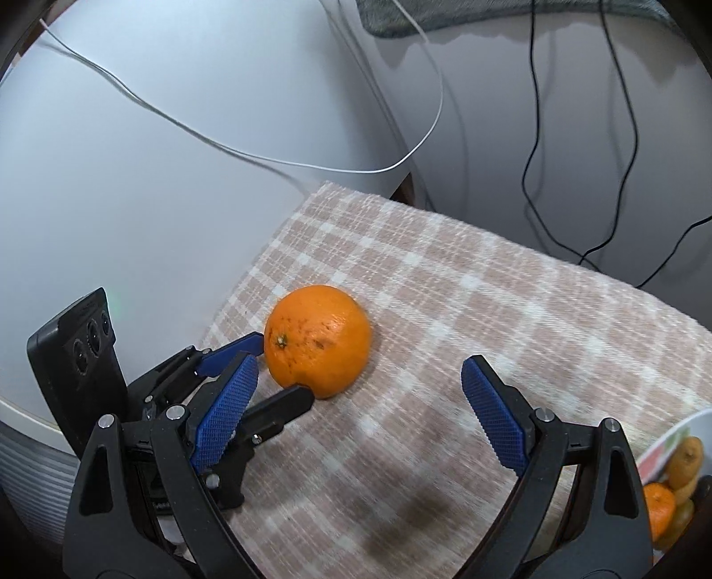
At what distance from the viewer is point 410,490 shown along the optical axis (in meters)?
0.120

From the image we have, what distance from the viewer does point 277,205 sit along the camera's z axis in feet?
0.977

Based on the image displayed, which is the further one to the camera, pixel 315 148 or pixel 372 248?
pixel 315 148

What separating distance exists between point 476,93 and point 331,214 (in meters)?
0.229

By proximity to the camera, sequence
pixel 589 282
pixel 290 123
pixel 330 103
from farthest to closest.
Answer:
pixel 330 103, pixel 290 123, pixel 589 282

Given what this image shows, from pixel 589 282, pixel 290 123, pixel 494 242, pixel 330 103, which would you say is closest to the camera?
pixel 589 282

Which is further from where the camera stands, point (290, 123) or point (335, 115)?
point (335, 115)

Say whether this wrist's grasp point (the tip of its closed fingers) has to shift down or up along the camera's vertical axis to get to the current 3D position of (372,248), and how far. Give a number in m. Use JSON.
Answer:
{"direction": "up", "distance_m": 0.063}

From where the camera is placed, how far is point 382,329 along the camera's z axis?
0.180 metres

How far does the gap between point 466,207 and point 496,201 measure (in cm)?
6.7

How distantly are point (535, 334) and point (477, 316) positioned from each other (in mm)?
38

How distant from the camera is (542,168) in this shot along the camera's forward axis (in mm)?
271

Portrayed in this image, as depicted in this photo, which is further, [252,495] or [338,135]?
[338,135]

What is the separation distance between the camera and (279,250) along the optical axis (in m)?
0.270

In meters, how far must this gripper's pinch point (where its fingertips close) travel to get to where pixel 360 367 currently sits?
0.032

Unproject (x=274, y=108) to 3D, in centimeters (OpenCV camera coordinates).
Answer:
(-9.0, -18.7, 24.4)

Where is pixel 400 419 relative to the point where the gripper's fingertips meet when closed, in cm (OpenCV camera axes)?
(2.4, 4.4, 1.6)

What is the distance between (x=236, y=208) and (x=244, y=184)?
27mm

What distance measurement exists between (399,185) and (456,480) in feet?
1.392

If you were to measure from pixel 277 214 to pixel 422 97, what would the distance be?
245 mm

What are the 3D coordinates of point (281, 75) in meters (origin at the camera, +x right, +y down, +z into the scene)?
(-0.084, -0.224, 0.229)

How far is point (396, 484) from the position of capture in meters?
0.125

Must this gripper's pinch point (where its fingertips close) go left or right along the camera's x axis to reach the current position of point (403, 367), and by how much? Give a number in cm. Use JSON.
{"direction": "right", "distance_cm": 2.7}

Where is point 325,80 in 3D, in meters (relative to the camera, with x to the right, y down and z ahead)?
(-0.039, -0.245, 0.269)

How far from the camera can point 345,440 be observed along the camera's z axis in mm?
151

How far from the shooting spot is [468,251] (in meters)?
0.179

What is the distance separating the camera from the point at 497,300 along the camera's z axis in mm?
154
